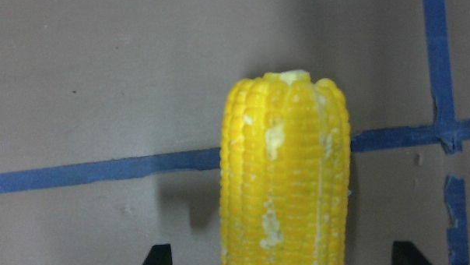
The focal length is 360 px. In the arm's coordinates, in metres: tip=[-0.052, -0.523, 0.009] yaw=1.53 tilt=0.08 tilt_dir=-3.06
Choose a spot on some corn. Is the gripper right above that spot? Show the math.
Corn: at (284, 152)
Spot straight below the gripper: (279, 251)
Offset right in the image: about 0.001 m
Offset up in the image: about 0.049 m
Image right, in the arm's axes = (cos(yaw), sin(yaw)) = (cos(1.53), sin(1.53)) = (0.041, 0.999)
Image up, in the arm's axes = (-sin(yaw), cos(yaw)) = (-0.999, 0.041)
Move = offset right * image right + offset up * image up = 0.001 * (0.041, 0.999) + 0.049 * (-0.999, 0.041) = (-0.049, 0.003) m
Goal = tip + move = (-0.052, -0.523) + (-0.049, 0.003) = (-0.101, -0.520) m
Distance to move = sqrt((-0.049)^2 + 0.003^2) = 0.049 m
Lined up (within 0.02 m)? 0.049 >= 0.02, so no
